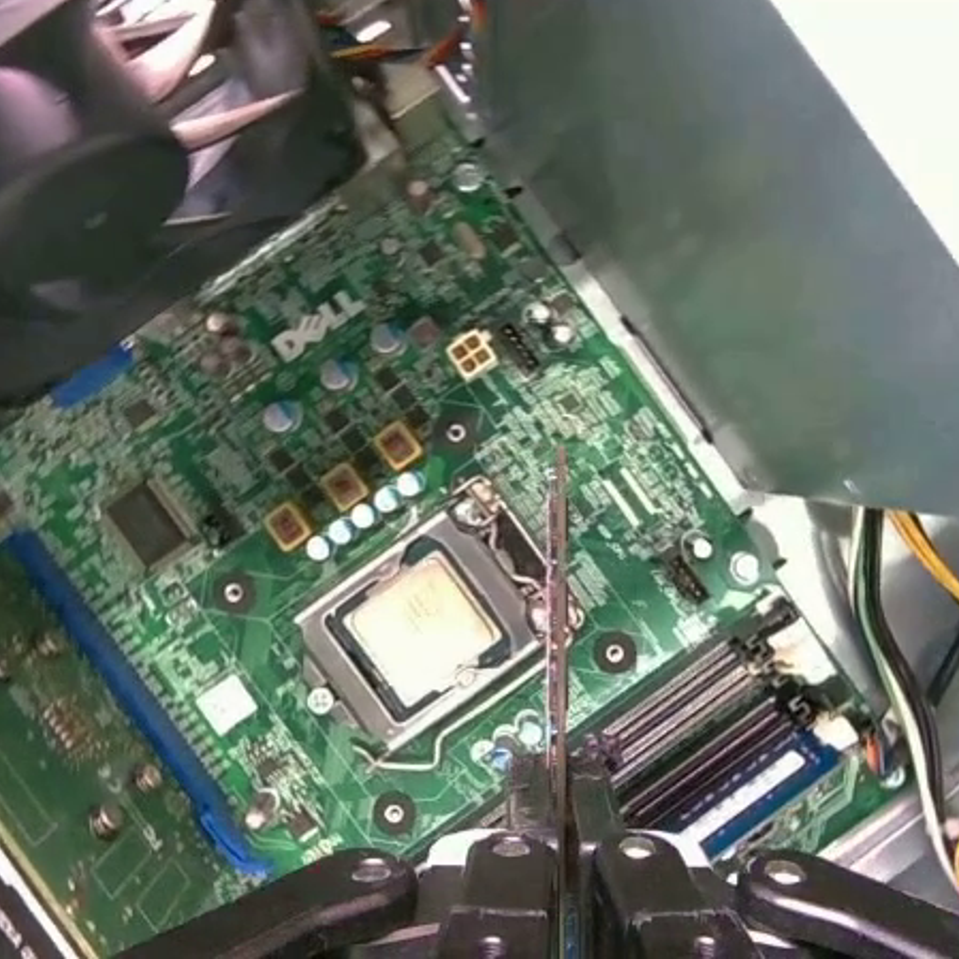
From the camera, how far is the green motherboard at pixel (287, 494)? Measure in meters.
Approximately 0.234m
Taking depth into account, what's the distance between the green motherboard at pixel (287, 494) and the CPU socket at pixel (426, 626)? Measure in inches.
Approximately 2.1in
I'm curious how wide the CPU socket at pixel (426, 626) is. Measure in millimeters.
Approximately 46mm
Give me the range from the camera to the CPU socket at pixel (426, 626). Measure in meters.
Approximately 0.228m
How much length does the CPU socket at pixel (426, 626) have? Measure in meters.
Approximately 0.066m
